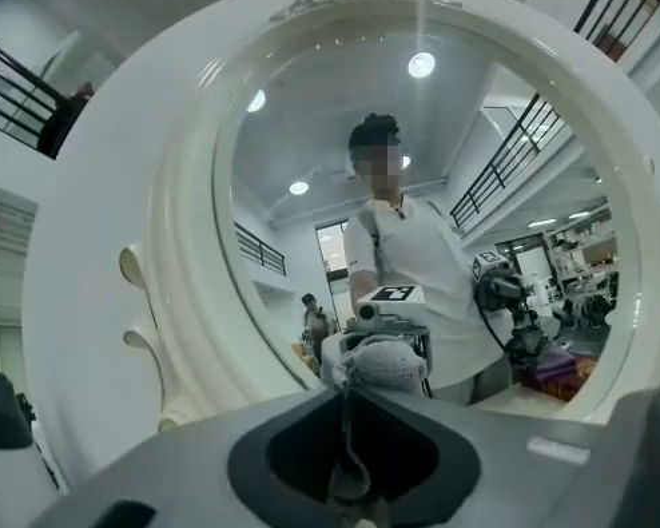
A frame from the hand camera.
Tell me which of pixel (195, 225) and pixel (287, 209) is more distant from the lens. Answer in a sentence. Of pixel (195, 225) and pixel (287, 209), the one with the larger depth is pixel (287, 209).
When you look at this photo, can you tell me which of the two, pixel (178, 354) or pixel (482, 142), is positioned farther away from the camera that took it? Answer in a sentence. Ranking pixel (178, 354) and pixel (482, 142) by depth, the farther comes out as pixel (482, 142).
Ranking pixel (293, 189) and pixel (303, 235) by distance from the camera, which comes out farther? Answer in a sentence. Between pixel (293, 189) and pixel (303, 235), the greater distance from the camera belongs to pixel (303, 235).
